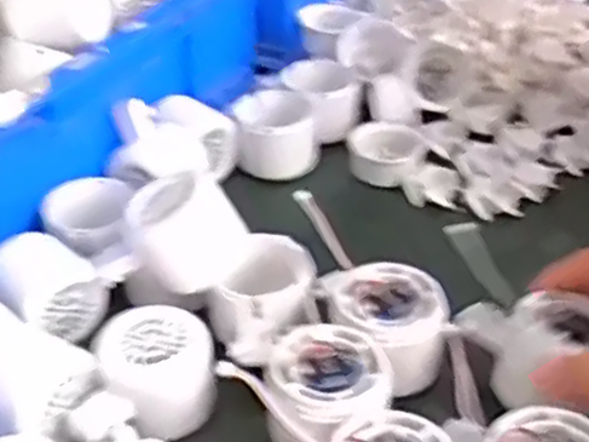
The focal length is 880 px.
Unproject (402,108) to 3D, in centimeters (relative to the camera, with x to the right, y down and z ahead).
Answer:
(8.2, -8.6, 67.4)

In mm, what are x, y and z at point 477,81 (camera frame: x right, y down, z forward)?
(145, -111, 707)

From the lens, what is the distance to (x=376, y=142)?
645 mm

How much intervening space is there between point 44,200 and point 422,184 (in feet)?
0.858

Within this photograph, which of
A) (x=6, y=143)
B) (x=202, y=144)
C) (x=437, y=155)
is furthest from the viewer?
(x=437, y=155)

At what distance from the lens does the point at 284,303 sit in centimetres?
48.2

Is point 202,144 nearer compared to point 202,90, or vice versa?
point 202,144

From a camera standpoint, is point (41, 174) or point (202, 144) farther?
point (202, 144)

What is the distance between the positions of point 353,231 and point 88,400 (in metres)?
0.228

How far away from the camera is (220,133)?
62.9 centimetres

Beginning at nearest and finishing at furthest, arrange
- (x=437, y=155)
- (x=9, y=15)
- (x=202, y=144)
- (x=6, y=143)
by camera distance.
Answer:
(x=6, y=143) < (x=9, y=15) < (x=202, y=144) < (x=437, y=155)

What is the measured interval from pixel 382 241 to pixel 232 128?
141mm

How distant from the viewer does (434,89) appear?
0.726 metres

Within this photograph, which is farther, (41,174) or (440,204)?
(440,204)

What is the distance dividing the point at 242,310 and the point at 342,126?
22.9 cm

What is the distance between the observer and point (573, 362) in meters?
0.420

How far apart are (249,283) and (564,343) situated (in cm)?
17.4

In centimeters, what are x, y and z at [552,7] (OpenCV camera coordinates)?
(23.6, -19.5, 81.6)

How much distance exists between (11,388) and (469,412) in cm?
22.2

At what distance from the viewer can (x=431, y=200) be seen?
0.622m

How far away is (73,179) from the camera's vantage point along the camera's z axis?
0.569 metres

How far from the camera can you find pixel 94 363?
449 millimetres

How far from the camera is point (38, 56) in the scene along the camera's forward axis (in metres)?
0.550
